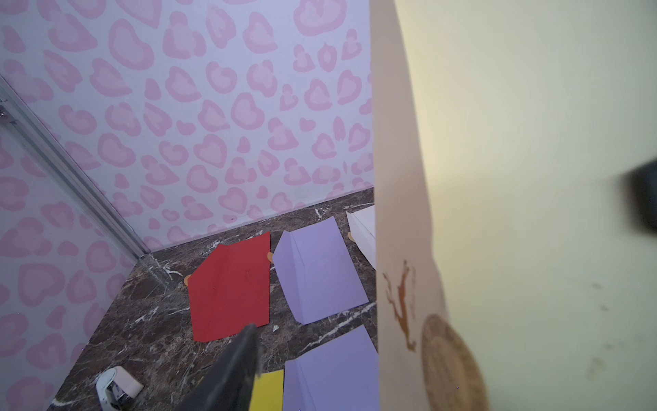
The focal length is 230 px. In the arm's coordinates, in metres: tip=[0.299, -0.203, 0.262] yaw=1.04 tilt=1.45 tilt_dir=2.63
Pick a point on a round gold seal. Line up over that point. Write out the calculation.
Round gold seal: at (455, 386)
Spot straight below the gripper: below the image
Offset right in the image ≈ 0.041 m
Offset up in the image ≈ -0.023 m (measured parallel to the ground, though from here the point appears above the landing spot)
Image right, in the arm's axes = (cos(yaw), sin(yaw)) = (cos(1.04), sin(1.04)) = (0.506, 0.862)
Image up, in the arm's axes = (-sin(yaw), cos(yaw)) = (-0.862, 0.506)
Move = offset right × image right + offset up × image up = 0.041 × (0.506, 0.862) + (-0.023) × (-0.862, 0.506) = (0.041, 0.024) m
New position = tip + move = (0.299, -0.203) + (0.041, 0.024) = (0.340, -0.179) m
Distance to move = √(0.041² + 0.024²) = 0.048 m
Already lined up (within 0.02 m)? 0.048 ≥ 0.02, so no
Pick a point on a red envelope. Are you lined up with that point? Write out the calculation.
Red envelope: at (229, 283)
Spot straight below the gripper: below the image
Offset right in the image ≈ -0.226 m
Offset up in the image ≈ 0.251 m
Image right, in the arm's axes = (cos(yaw), sin(yaw)) = (cos(1.04), sin(1.04)) = (0.506, 0.862)
Image up, in the arm's axes = (-sin(yaw), cos(yaw)) = (-0.862, 0.506)
Move = offset right × image right + offset up × image up = -0.226 × (0.506, 0.862) + 0.251 × (-0.862, 0.506) = (-0.331, -0.068) m
New position = tip + move = (0.299, -0.203) + (-0.331, -0.068) = (-0.032, -0.271) m
Distance to move = √((-0.331)² + (-0.068)²) = 0.338 m
Lined up (within 0.02 m)? 0.338 ≥ 0.02, so no
